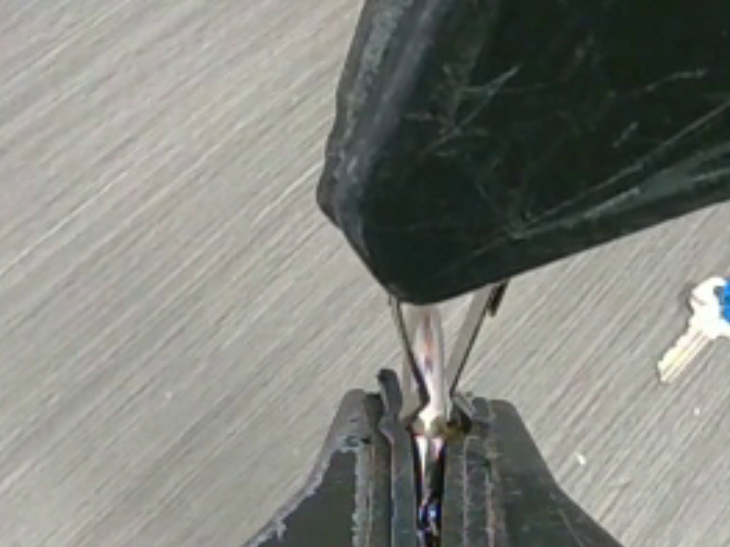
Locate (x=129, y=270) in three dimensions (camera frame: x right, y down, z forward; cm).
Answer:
(-8.6, -0.1, 40.9)

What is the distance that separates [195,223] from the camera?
1.383 feet

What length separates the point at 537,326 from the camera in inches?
15.97

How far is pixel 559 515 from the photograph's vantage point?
9.6cm

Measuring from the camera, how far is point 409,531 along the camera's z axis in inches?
3.97

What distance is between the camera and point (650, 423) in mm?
387

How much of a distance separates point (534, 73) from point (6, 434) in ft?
1.090

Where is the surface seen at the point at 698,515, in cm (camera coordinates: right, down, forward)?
(11.6, 8.4, 36.9)

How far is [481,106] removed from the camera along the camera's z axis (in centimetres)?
7.9

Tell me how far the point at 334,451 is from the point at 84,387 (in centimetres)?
28.3

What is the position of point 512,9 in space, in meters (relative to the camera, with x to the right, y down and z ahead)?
(0.010, -0.018, 0.073)

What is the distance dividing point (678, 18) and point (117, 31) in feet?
1.392

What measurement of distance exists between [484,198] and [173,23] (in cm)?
41.2

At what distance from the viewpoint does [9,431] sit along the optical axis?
1.230ft

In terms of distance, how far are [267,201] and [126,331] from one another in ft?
0.247

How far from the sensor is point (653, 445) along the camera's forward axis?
38.2 cm

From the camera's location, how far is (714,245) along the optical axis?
42.9 cm

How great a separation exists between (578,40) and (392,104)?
0.014 metres
